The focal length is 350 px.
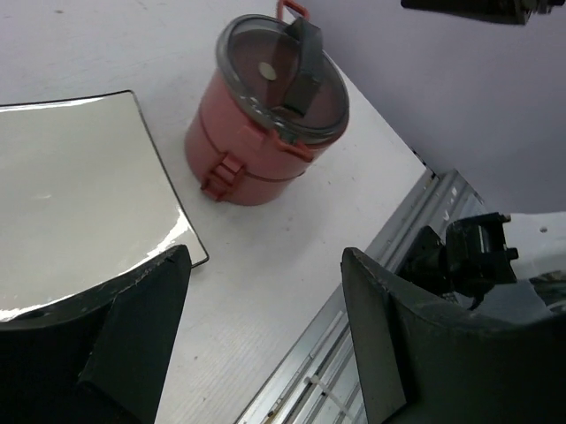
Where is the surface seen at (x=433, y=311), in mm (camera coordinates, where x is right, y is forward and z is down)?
(36, 78, 22)

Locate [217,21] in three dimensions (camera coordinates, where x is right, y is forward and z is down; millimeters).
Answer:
(-94, 544, -306)

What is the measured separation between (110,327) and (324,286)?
1.237ft

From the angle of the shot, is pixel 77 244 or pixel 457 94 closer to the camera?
pixel 77 244

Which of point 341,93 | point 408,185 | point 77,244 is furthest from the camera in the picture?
point 408,185

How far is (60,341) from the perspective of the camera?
0.062 metres

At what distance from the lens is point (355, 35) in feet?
2.145

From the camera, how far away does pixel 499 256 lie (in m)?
0.386

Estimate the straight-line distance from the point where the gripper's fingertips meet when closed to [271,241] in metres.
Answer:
0.279

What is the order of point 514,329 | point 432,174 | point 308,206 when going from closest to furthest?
point 514,329 → point 308,206 → point 432,174

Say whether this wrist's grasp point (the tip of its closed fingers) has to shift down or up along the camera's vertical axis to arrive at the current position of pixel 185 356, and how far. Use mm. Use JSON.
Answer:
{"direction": "down", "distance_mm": 118}

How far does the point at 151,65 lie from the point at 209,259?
0.275 m

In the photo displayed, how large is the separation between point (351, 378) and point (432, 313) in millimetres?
375

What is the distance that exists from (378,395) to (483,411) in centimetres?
4.5

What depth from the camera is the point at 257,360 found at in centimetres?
36.2

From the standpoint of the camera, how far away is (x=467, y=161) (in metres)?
0.668

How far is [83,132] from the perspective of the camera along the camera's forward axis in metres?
0.359

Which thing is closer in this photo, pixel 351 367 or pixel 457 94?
pixel 351 367

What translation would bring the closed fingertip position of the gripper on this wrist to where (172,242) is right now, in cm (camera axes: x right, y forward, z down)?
(-10.1, 20.5, 1.1)

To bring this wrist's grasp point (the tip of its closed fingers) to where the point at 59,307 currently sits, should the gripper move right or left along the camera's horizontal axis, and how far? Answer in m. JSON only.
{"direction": "left", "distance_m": 0.047}

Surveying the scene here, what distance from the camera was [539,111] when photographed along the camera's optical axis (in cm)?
55.8

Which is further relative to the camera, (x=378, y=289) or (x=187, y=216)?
(x=187, y=216)

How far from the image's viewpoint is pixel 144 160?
0.376 metres

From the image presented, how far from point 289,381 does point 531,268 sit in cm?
29.0

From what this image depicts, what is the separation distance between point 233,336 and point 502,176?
23.07 inches

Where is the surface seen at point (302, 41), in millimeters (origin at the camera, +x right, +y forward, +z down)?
(22, 302, -153)

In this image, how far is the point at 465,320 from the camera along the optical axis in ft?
0.226
